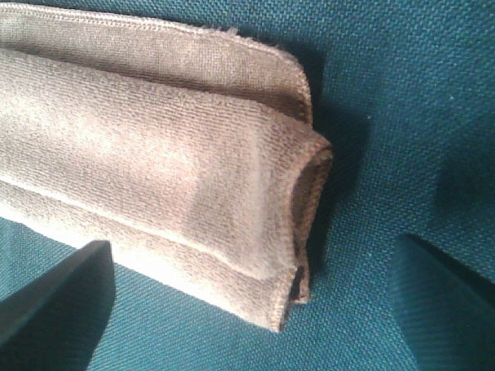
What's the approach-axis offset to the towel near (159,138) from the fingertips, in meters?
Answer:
0.037 m
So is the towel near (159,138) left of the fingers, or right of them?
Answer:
Left
